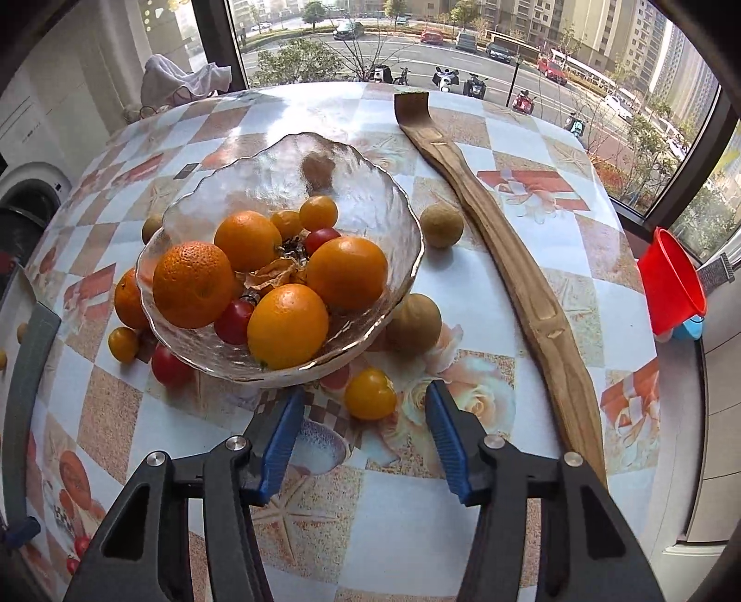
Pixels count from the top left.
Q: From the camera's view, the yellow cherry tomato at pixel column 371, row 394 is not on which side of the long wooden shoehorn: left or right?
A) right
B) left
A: A
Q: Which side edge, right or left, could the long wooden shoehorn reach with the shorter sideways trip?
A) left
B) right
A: B
